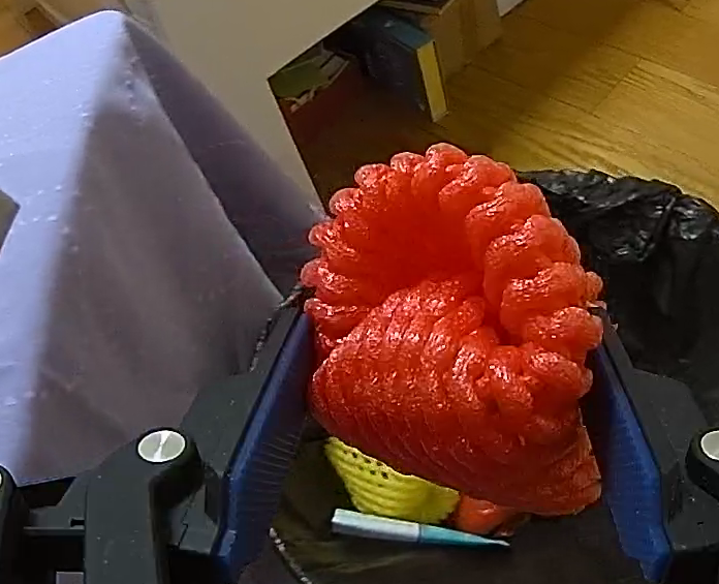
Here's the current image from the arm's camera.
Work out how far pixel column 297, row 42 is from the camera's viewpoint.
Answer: Roughly 86.0 centimeters.
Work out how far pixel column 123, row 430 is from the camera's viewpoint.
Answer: Roughly 23.9 centimeters.
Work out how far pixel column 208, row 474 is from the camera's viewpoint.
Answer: Roughly 8.2 centimeters.
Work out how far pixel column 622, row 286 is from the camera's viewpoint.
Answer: Roughly 32.8 centimeters.
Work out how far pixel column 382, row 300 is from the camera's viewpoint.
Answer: Roughly 11.3 centimeters.
